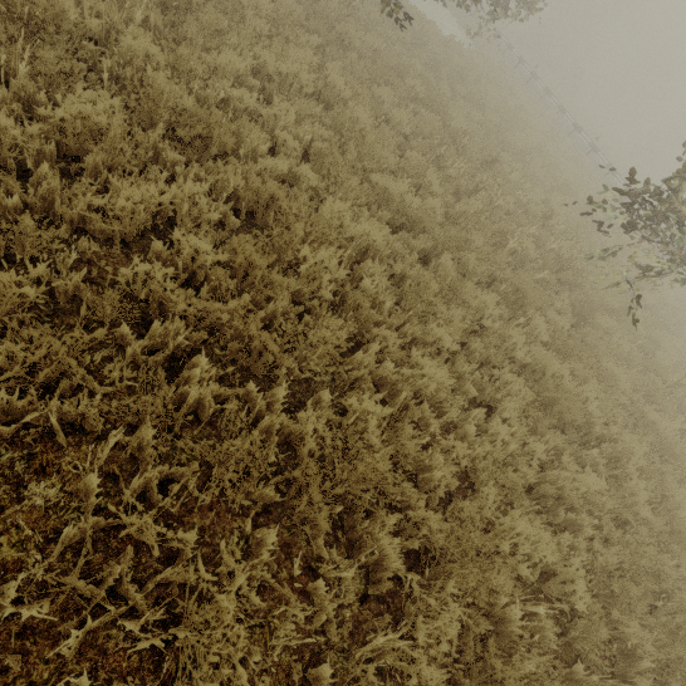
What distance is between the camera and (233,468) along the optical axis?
2642mm

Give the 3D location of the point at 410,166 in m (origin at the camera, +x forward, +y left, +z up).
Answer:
(7.00, -1.21, 3.16)

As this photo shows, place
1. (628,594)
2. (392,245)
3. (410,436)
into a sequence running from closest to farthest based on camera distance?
1. (410,436)
2. (628,594)
3. (392,245)

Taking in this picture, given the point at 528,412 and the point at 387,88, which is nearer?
the point at 528,412

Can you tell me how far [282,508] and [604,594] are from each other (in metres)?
3.75

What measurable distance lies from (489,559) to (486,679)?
0.86 meters

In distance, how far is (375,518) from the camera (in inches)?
127

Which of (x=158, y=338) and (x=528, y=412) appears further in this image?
(x=528, y=412)

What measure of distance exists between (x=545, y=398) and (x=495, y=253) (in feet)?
11.3

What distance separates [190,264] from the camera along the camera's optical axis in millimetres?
3623

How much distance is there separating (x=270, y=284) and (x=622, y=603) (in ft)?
16.3

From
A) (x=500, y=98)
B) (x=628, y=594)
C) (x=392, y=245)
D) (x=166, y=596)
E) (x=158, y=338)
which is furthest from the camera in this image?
(x=500, y=98)

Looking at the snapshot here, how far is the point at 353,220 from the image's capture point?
522 centimetres

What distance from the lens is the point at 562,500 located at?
4.80 metres

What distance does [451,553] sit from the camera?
3.46 metres

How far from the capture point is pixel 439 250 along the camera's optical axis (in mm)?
6315

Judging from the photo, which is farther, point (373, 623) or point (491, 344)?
point (491, 344)

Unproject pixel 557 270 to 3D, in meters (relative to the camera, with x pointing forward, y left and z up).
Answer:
(8.43, -4.64, 1.57)

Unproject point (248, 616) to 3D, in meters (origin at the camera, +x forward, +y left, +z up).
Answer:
(2.73, 0.61, -1.78)

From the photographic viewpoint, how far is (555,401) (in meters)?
5.44

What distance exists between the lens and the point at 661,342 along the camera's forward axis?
10.5m

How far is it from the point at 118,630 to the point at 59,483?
0.91 meters
